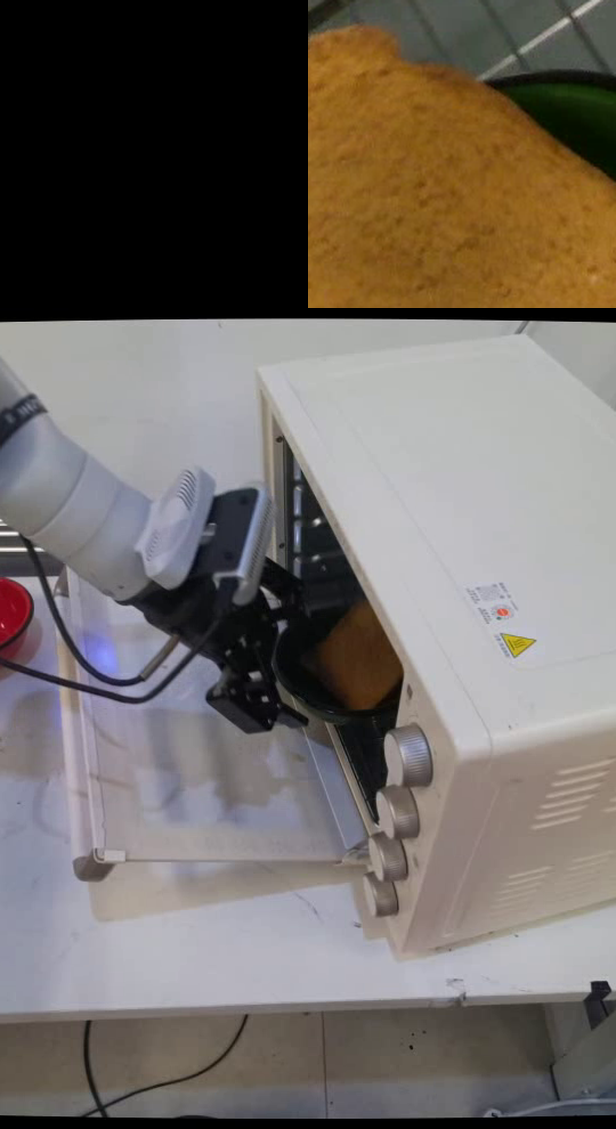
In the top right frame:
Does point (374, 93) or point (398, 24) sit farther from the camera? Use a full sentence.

Comparing point (398, 24) and point (374, 93), the more distant object is point (398, 24).

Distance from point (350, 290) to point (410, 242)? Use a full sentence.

In the real scene, point (410, 242) and point (350, 290) are separated by 0.021 meters, point to point.

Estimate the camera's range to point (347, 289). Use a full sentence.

The photo places point (347, 289) at a depth of 0.265 meters.

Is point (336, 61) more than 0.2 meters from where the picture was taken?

Yes.

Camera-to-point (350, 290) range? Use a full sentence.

The z-distance from the camera to point (350, 290) is 0.265 meters.

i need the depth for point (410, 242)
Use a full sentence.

The distance between the lens and point (410, 242) is 0.267 meters.

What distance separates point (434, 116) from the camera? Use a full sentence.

The distance from the camera to point (434, 116) is 0.269 meters.

